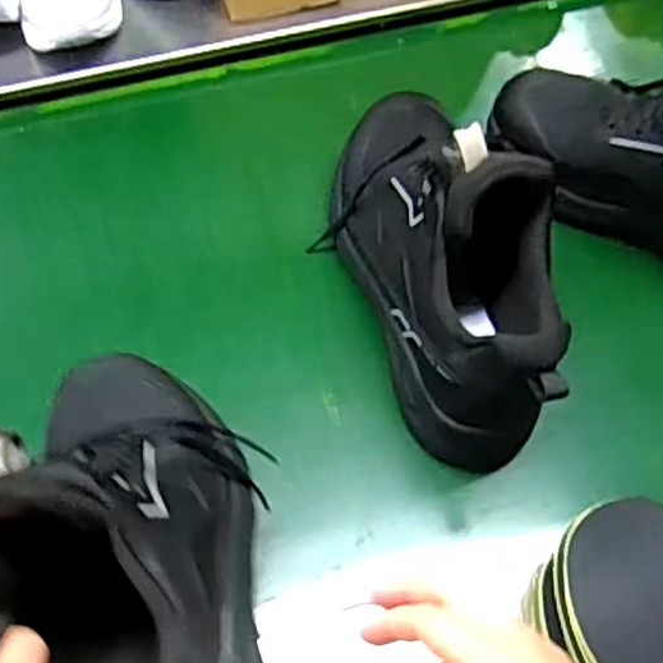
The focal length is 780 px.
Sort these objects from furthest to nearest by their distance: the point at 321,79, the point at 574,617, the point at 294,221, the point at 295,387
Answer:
1. the point at 321,79
2. the point at 294,221
3. the point at 295,387
4. the point at 574,617

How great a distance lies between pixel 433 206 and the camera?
0.581m

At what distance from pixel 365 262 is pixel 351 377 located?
0.093 meters

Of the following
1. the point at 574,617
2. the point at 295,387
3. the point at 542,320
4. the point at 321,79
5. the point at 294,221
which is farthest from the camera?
the point at 321,79

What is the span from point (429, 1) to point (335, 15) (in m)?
0.110

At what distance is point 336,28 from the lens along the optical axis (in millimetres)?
893

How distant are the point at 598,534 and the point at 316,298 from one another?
11.82 inches

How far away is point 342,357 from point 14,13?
45.1cm

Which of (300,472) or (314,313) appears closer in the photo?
(300,472)

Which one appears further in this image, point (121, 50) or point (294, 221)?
point (121, 50)

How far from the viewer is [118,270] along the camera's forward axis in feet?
2.175

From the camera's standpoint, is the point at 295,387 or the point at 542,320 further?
the point at 295,387

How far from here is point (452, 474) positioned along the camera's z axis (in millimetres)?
633

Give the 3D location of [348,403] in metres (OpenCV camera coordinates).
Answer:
(0.011, 0.061, 0.634)

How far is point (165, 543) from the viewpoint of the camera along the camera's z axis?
0.361 m

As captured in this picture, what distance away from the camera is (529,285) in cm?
58.8

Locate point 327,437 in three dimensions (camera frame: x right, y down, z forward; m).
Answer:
(-0.004, 0.086, 0.615)

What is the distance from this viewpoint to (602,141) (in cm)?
70.6

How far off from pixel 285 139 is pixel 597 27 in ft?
1.184

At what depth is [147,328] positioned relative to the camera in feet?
2.098

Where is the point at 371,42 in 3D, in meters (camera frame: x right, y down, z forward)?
(0.034, -0.284, 0.881)

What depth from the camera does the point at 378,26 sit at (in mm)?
895

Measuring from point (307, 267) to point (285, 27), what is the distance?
1.029ft
